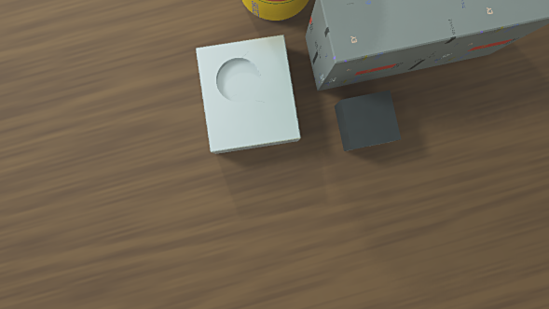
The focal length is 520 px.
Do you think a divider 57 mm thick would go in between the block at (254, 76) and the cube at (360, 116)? no
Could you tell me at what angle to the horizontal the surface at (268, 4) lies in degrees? 90 deg
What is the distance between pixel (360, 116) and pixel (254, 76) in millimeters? 73 mm
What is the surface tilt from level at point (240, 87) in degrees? 0 deg
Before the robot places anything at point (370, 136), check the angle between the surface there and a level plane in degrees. 0 deg
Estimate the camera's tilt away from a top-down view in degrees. 2 deg
